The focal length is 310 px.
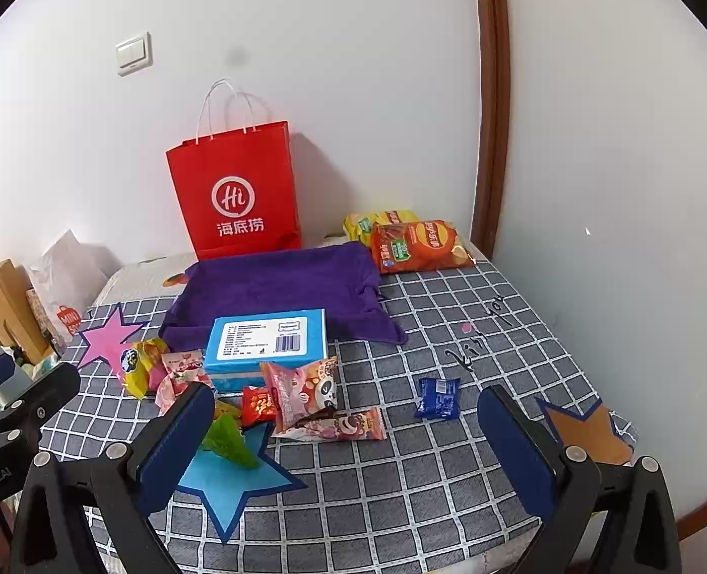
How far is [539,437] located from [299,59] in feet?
2.26

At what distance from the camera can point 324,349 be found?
0.36 meters

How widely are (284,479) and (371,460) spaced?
0.10 meters

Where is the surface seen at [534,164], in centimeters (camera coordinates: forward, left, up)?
(55.7, -39.5, 26.9)

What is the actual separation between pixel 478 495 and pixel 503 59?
806 millimetres

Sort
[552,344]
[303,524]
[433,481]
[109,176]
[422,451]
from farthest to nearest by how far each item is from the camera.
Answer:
[109,176] → [552,344] → [422,451] → [433,481] → [303,524]

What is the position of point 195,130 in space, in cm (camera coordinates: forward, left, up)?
(54.2, 33.5, 34.0)

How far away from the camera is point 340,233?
28.89 inches

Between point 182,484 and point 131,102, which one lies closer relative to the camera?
point 182,484

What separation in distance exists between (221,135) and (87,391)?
535 mm

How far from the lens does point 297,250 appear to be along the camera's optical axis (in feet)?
1.95

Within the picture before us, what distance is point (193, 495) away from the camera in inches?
9.70

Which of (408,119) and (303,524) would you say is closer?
(303,524)

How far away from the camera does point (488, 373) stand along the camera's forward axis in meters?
0.38

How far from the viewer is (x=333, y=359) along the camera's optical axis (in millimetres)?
345

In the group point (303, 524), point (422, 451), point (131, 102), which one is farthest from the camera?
point (131, 102)

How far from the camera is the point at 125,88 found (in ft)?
1.42

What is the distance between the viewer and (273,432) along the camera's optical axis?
0.32m

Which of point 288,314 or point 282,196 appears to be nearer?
point 288,314

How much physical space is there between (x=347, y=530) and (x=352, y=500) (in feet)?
0.11

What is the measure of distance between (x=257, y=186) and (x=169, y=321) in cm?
28.5

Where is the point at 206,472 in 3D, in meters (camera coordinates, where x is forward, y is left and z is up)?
(0.270, 0.162, -0.205)

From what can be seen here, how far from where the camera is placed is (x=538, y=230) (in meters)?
0.59
